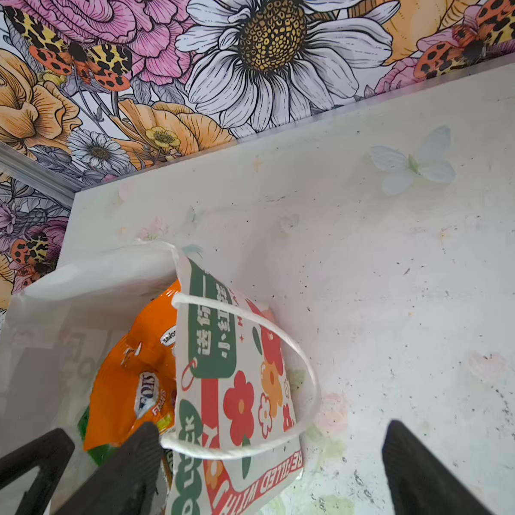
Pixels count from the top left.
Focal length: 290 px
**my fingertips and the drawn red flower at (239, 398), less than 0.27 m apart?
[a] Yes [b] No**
[a]

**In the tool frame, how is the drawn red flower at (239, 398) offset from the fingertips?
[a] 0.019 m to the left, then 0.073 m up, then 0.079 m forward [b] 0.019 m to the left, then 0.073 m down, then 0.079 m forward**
[b]

